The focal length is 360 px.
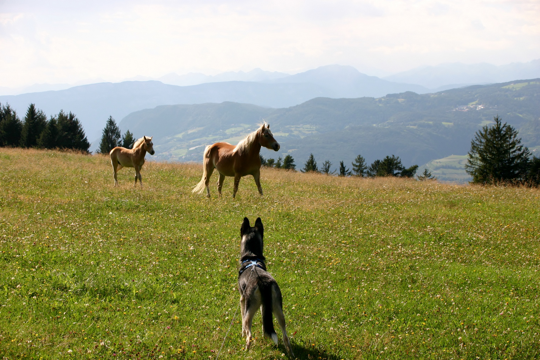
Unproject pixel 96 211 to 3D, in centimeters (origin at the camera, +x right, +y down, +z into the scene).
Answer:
(-682, 124, 1398)

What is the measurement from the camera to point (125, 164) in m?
21.2

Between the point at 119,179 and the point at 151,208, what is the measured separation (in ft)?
27.8

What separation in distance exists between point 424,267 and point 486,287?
1653 millimetres

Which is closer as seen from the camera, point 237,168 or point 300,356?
point 300,356

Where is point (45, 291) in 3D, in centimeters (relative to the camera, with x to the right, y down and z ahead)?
(-447, 222, 710)

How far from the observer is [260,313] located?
23.6 ft

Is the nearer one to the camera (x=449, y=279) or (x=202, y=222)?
(x=449, y=279)

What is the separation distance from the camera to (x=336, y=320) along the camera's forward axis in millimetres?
7082

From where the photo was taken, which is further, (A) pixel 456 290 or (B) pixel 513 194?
(B) pixel 513 194

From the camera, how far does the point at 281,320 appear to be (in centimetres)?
538

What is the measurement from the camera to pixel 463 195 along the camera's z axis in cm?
1975

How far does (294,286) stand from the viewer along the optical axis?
8570 mm

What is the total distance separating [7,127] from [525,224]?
70252mm

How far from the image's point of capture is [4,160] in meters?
25.6

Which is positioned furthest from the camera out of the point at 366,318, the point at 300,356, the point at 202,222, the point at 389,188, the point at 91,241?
the point at 389,188

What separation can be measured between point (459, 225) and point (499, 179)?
33464 mm

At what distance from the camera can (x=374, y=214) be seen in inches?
614

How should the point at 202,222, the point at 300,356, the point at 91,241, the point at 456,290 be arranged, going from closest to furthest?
the point at 300,356 < the point at 456,290 < the point at 91,241 < the point at 202,222

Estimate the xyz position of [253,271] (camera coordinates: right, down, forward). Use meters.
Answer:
(-0.26, 1.48, 5.77)

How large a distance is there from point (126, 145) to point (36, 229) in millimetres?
65340

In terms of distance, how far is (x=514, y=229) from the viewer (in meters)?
14.0

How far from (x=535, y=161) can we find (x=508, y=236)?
3745 cm
